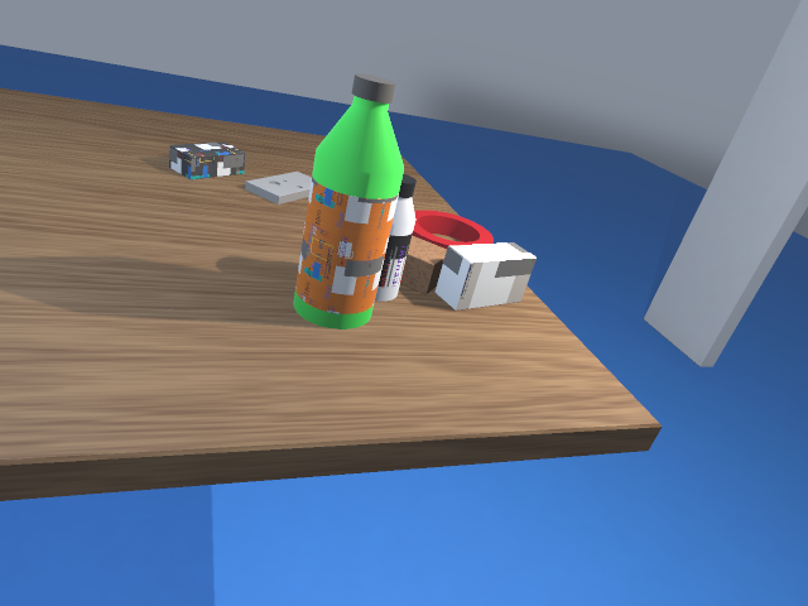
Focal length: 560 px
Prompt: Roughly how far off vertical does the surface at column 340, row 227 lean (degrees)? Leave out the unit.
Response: 0

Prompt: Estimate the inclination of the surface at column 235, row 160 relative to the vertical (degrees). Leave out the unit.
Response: 0

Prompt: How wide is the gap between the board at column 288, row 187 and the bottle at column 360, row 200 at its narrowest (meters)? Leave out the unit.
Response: 0.203

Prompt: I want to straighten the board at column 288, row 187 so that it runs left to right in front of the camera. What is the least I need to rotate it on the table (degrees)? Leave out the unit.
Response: 59

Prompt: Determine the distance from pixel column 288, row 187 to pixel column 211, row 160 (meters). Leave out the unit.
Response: 0.098

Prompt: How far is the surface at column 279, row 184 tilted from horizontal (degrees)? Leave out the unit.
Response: 2

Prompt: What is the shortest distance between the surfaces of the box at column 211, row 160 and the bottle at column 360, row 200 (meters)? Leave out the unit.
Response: 0.279

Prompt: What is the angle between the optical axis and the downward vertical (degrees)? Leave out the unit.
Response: 62

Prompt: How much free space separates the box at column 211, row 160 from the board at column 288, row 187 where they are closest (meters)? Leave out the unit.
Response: 0.042

